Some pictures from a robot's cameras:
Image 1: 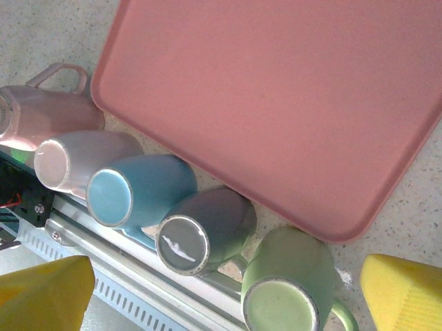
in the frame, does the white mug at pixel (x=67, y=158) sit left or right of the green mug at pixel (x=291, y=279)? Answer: Left
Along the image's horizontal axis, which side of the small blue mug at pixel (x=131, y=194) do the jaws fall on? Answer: Right
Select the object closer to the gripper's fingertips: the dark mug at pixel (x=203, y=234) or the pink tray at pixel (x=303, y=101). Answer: The dark mug
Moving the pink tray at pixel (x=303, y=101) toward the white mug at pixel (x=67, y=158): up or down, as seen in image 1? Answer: Down
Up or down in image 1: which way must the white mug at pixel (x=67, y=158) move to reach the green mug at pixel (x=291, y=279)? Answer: Down
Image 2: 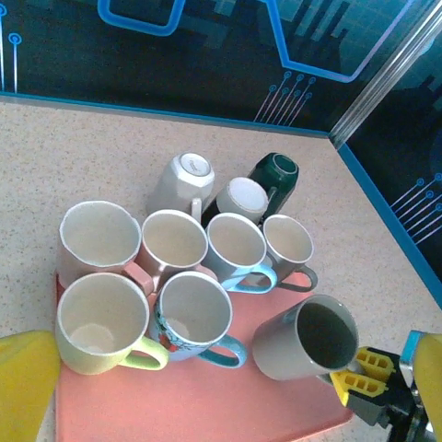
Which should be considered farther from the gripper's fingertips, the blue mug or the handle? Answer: The blue mug
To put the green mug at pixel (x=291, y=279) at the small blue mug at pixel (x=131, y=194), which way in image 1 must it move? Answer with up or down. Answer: Up
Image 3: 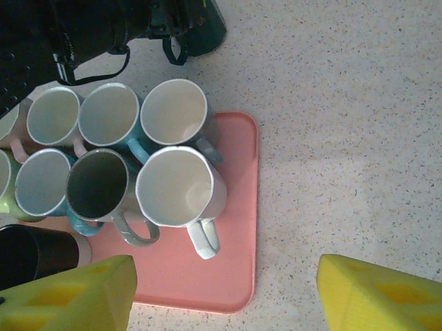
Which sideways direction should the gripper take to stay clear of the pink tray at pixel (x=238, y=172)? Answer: Left
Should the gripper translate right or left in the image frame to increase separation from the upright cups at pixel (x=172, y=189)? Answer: Right
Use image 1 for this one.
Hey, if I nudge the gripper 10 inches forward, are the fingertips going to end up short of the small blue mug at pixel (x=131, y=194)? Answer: No
